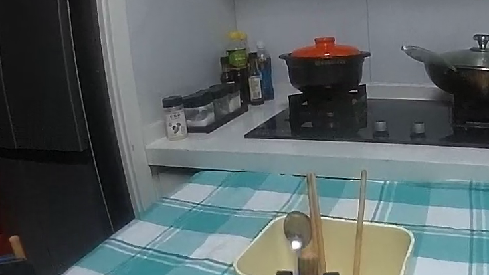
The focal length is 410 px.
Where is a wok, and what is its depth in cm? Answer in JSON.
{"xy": [479, 73], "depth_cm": 84.1}
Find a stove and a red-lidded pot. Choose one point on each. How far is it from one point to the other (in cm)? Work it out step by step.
Stove: pixel (353, 118), depth ≈ 105.2 cm
Red-lidded pot: pixel (324, 67), depth ≈ 102.0 cm
Difference across the image ≈ 15.0 cm
Depth difference = 105.2 − 102.0 = 3.2 cm
Total distance = √(difference across the image² + depth difference²) = √(15.0² + 3.2²) = 15.3 cm
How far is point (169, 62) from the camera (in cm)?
106.4
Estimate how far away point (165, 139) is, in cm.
103.0
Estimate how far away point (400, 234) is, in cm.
42.3
